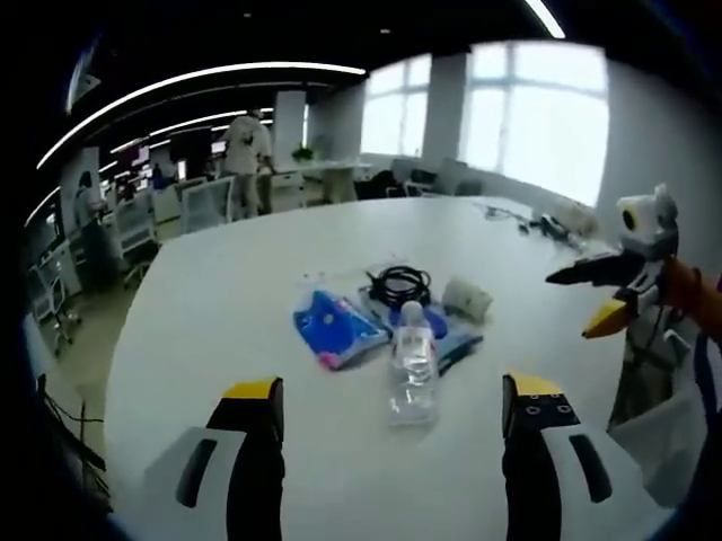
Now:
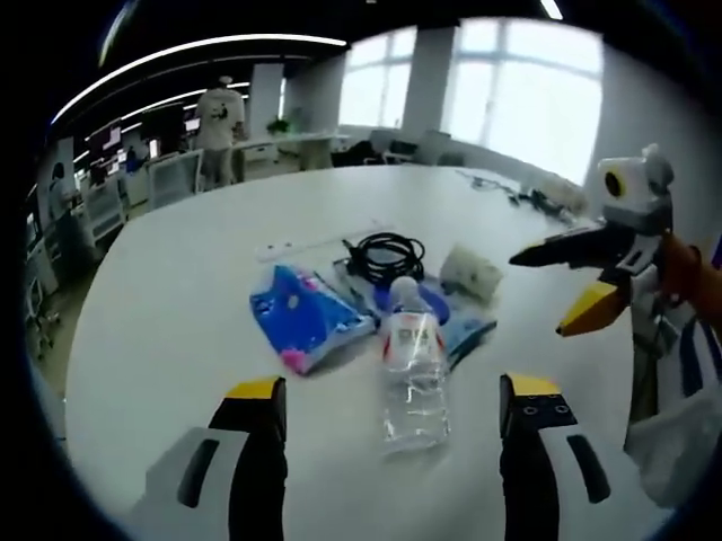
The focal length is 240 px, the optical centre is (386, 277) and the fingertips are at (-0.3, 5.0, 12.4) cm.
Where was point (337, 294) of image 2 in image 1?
[362, 314]
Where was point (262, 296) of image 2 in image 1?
[303, 314]
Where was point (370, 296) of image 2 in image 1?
[386, 316]
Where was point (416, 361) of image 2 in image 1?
[414, 360]
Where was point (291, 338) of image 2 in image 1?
[327, 344]
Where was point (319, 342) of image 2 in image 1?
[347, 346]
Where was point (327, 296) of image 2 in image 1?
[354, 315]
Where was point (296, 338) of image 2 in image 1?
[330, 344]
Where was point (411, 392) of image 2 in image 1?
[410, 383]
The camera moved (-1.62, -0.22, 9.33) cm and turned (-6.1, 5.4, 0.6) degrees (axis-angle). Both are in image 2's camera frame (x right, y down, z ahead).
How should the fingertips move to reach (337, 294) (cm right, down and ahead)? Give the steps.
Match in image 1: (362, 314)
Lens distortion: small
Without the rotation = (362, 314) rotated by (6.1, -5.4, -0.6) degrees = (339, 289)
Shift in y = 289 - 294 = -5 px, too small to triangulate
Depth by eye ≈ 29.9 cm
Right of the camera = (x - centre x) * depth / focal length = (337 - 386) * 29.9 / 240 = -6.1 cm
Down from the camera = (y - centre y) * depth / focal length = (294 - 277) * 29.9 / 240 = 2.1 cm
Offset = (right, down, depth) - fingertips = (-6.1, 2.1, 29.9) - (-0.3, 5.0, 12.4) = (-5.8, -2.9, 17.5) cm
Would the fingertips close on that exact spot? no
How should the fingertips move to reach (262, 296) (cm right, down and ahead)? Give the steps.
Match in image 1: (303, 314)
Lens distortion: too large to triangulate
Depth by eye ≈ 26.6 cm
Right of the camera ≈ -15.2 cm
Down from the camera ≈ 2.4 cm
Offset = (right, down, depth) - fingertips = (-15.2, 2.4, 26.6) - (-0.3, 5.0, 12.4) = (-14.9, -2.6, 14.2) cm
Would the fingertips close on that exact spot? no
